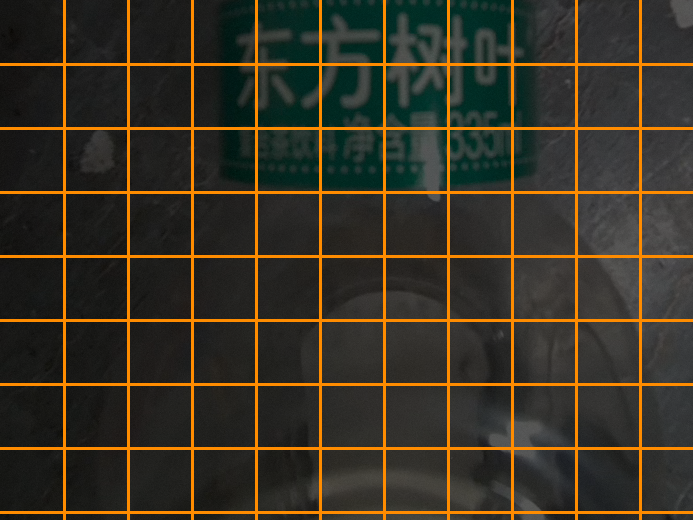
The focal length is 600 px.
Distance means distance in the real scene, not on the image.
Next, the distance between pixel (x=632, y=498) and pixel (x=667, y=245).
Approximately 49 mm.
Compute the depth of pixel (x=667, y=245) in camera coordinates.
Approximately 111 mm.
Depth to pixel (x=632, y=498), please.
Approximately 80 mm.
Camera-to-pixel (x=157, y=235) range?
Approximately 115 mm.
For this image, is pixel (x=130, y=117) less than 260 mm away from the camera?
Yes.
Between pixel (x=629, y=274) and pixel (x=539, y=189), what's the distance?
Approximately 23 mm.
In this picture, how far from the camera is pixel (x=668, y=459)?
Approximately 119 mm.
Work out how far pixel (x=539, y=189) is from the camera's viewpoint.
Approximately 110 mm.
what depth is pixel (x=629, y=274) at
Approximately 112 mm.
